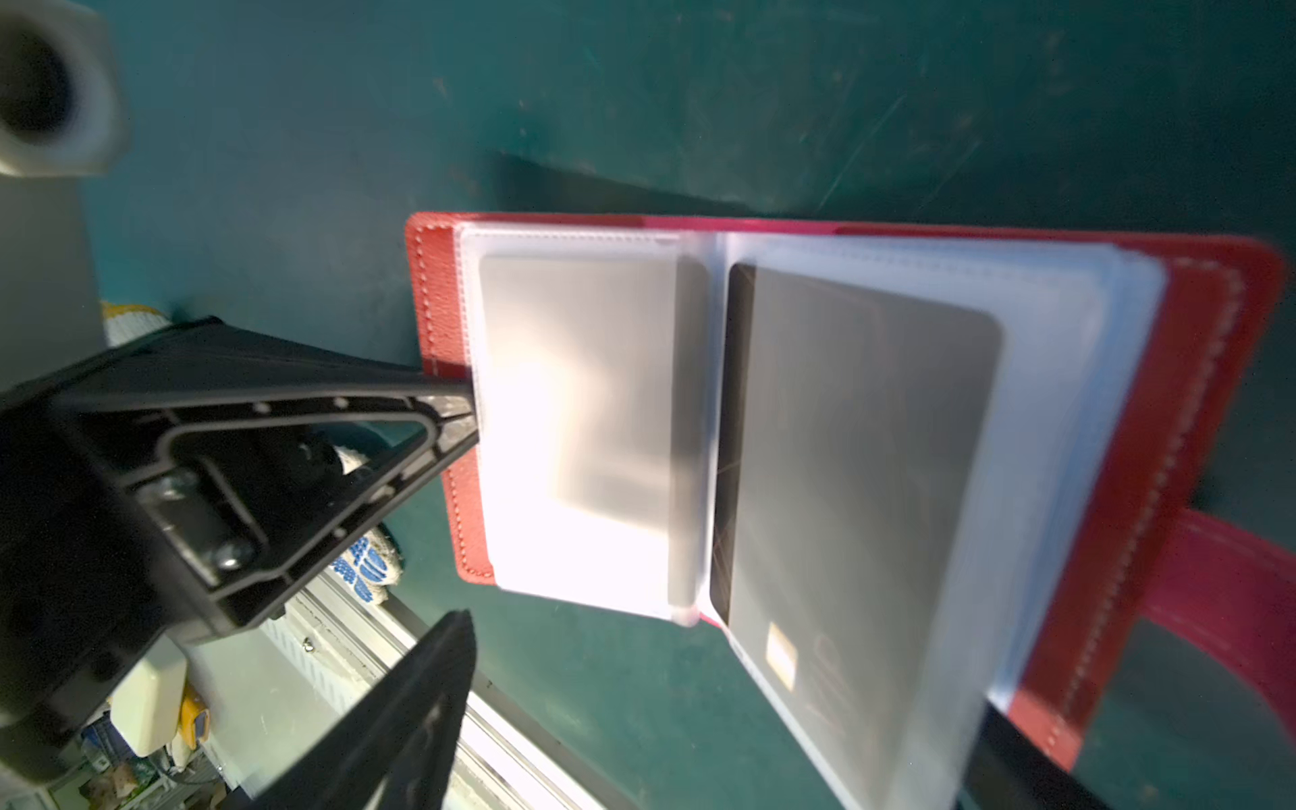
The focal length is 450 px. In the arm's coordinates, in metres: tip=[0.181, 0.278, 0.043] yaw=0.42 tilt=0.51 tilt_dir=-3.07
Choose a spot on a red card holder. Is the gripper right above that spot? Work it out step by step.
Red card holder: pixel (1176, 409)
Spot straight below the gripper: (710, 581)
Error right in the image ~ 0.069 m
Error up in the image ~ 0.055 m
Image right, in the arm's axes = (cos(yaw), sin(yaw)) = (cos(0.42), sin(0.42)) = (0.913, 0.408)
Image up, in the arm's axes = (-sin(yaw), cos(yaw)) = (-0.408, 0.913)
Move = error right * image right + error up * image up = 0.069 * (0.913, 0.408) + 0.055 * (-0.408, 0.913) = (0.041, 0.078) m
New position = tip + move = (0.181, 0.278) + (0.041, 0.078) = (0.222, 0.356) m
Length of the move = sqrt(0.041**2 + 0.078**2) = 0.088 m
Lined up (within 0.02 m)? 0.088 >= 0.02, so no
